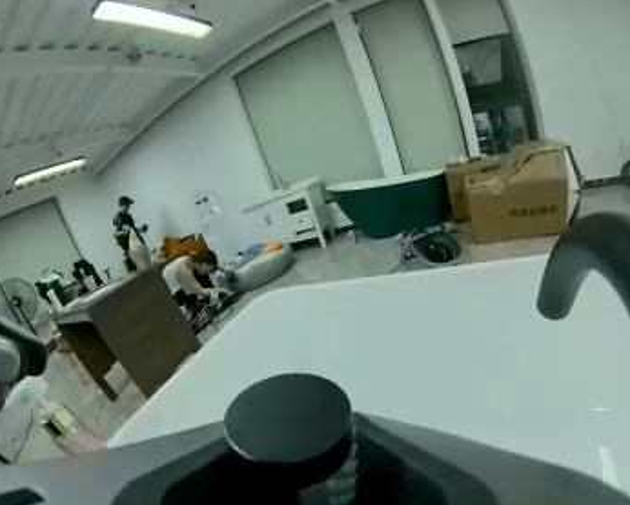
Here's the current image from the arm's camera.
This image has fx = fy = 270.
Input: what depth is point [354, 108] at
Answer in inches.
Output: around 126.3 in
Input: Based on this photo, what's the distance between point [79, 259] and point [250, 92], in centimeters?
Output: around 471.6 cm
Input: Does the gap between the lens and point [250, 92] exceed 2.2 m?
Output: yes
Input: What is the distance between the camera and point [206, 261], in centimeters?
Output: around 266.6 cm
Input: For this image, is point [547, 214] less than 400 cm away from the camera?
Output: yes
